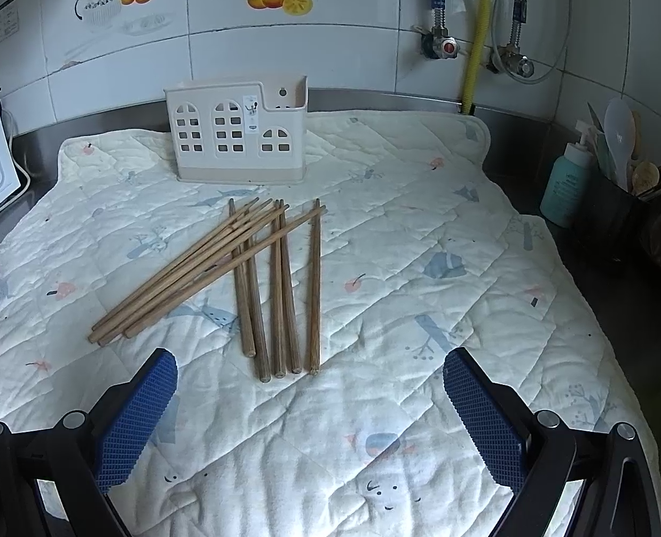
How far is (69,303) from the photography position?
242 mm

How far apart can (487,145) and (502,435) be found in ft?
1.748

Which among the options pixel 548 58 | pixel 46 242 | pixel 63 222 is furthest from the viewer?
pixel 548 58

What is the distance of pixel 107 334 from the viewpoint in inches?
8.56

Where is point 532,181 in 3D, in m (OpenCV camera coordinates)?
(0.384, -0.160, 0.521)

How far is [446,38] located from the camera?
348mm

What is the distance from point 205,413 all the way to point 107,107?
571 mm

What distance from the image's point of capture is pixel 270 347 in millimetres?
227

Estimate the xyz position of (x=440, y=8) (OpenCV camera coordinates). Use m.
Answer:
(0.167, -0.370, 0.344)

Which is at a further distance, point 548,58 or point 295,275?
point 548,58

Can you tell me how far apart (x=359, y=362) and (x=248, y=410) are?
82mm

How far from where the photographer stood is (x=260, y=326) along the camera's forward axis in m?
0.238

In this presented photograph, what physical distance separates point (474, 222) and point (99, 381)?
0.415 m

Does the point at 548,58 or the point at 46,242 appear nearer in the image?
the point at 46,242

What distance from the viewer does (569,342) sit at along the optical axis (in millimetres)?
231

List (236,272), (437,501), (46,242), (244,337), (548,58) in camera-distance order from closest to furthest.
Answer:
(437,501)
(244,337)
(236,272)
(46,242)
(548,58)

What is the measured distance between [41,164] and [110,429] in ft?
2.497

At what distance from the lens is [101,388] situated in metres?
0.185

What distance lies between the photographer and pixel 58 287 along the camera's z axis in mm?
255

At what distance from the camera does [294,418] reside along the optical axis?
0.188 metres

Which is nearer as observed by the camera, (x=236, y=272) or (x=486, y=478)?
(x=486, y=478)

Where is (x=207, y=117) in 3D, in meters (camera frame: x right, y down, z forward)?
(-0.158, -0.196, 0.373)

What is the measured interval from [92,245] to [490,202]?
51.8cm
